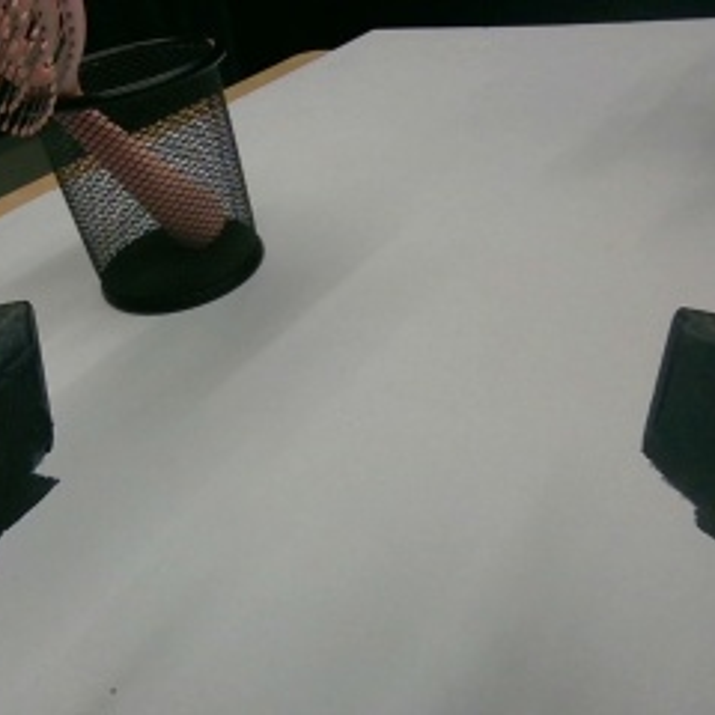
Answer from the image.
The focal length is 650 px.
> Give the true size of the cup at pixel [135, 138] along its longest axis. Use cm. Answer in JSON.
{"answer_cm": 12.3}
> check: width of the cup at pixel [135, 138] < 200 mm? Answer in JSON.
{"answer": true}
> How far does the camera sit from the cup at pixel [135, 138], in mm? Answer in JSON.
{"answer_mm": 252}
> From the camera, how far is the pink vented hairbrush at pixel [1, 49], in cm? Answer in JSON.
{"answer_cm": 22.4}
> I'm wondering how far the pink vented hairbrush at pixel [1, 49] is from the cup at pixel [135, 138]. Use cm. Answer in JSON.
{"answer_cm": 5.3}
